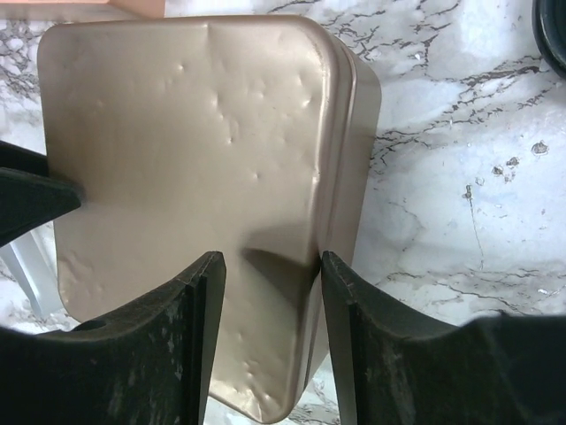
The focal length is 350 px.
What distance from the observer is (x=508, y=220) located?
169 mm

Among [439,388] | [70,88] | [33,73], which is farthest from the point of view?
[33,73]

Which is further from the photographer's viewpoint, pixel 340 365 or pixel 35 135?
pixel 35 135

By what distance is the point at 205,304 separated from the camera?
11.1 cm

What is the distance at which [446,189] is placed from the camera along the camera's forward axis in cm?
17.9

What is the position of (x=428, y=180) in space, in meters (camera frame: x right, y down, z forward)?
(0.075, -0.018, 0.182)

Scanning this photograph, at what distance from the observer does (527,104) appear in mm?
158

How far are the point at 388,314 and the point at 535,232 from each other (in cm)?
13.0

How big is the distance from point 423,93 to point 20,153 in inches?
9.37

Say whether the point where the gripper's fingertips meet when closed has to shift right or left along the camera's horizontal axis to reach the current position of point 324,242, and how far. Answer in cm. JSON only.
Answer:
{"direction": "right", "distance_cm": 2.2}

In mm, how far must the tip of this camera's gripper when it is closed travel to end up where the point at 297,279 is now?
14

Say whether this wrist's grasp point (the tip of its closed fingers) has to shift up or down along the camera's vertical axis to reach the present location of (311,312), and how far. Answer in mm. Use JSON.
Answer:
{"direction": "down", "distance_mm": 24}

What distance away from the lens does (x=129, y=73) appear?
17.3 centimetres

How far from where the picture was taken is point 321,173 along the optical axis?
5.37 inches

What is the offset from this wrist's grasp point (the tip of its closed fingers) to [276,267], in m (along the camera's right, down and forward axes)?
(0.002, 0.004, 0.004)

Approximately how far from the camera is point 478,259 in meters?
0.178

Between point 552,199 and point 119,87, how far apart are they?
0.719 ft

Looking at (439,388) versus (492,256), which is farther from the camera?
(492,256)

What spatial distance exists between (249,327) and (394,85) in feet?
0.470

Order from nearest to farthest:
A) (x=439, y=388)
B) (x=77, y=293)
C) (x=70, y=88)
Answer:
(x=439, y=388) < (x=70, y=88) < (x=77, y=293)

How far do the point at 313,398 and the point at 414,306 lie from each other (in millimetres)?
100

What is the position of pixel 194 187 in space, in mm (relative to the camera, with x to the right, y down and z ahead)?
(-44, -13, 165)

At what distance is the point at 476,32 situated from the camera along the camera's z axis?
0.531 ft

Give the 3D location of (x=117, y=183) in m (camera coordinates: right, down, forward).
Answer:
(-0.093, -0.017, 0.190)

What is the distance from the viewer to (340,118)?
136mm

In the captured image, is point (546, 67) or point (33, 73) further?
point (33, 73)

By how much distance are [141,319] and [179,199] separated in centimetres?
10.1
